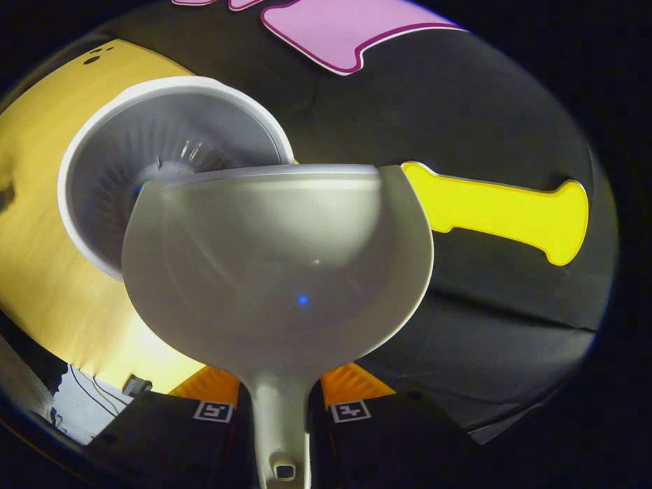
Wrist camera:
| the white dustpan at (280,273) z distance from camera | 16.3 cm |
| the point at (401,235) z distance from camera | 16.4 cm |
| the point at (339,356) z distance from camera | 11.0 cm |
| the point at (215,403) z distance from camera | 5.9 cm |
